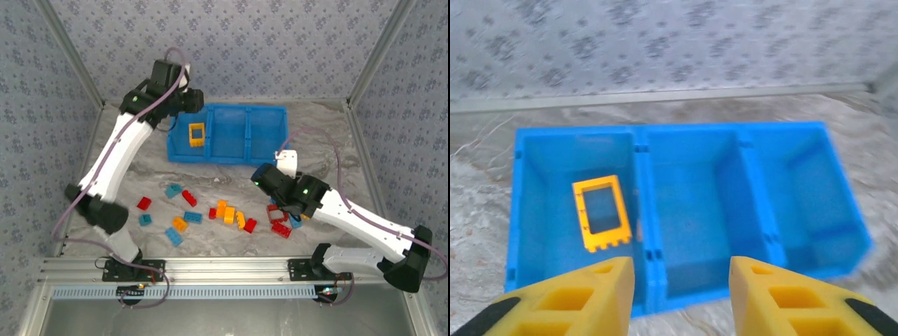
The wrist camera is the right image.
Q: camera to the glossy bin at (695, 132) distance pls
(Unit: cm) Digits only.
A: 39.1
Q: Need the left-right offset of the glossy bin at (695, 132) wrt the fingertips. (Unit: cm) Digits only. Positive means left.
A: -2.1
